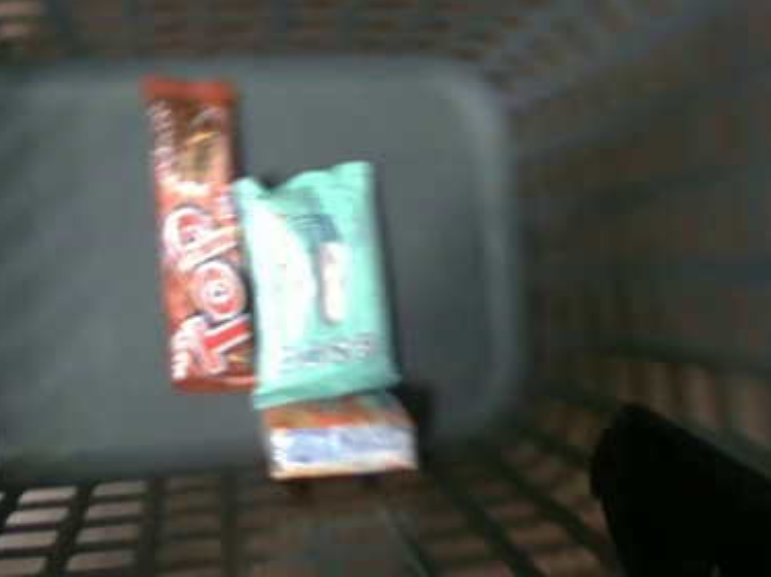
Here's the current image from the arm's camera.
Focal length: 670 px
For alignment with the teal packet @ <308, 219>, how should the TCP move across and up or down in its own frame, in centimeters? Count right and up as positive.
1.0, -10.2
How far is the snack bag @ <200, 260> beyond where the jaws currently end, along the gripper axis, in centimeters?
24.5
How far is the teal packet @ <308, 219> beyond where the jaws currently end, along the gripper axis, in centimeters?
26.8
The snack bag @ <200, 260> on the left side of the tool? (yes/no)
yes
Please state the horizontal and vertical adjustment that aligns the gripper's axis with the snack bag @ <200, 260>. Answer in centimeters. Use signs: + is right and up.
-4.9, -11.5
